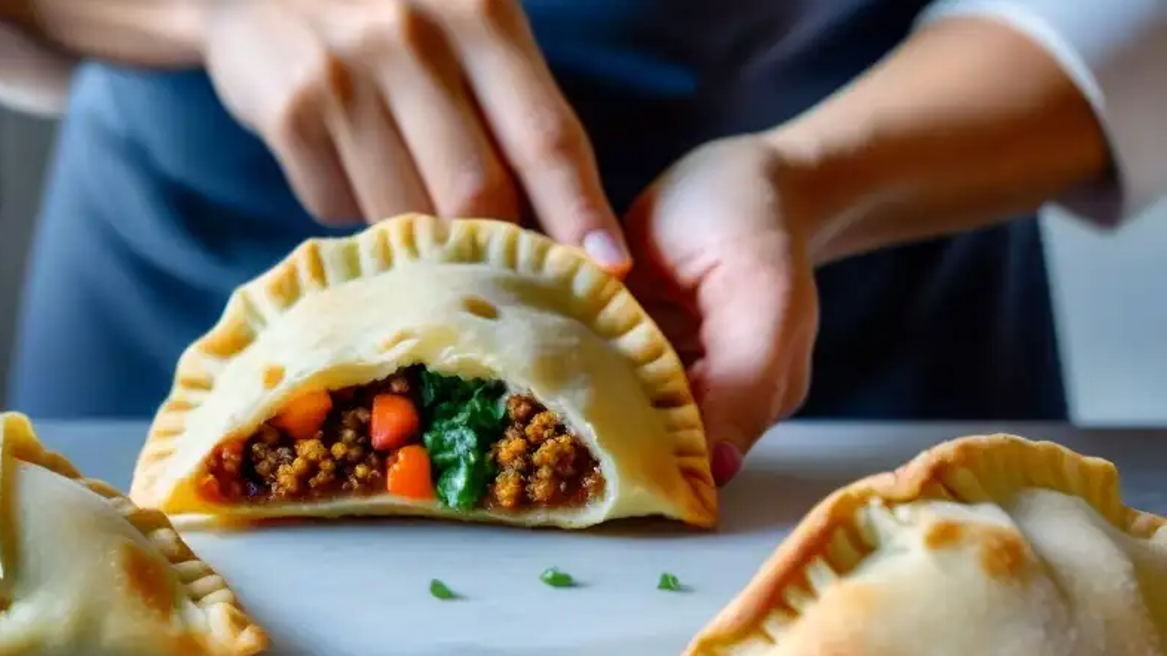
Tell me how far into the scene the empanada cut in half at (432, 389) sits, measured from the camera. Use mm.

About 856 mm.

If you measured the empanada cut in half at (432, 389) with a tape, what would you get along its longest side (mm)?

Around 145 mm, longest side.

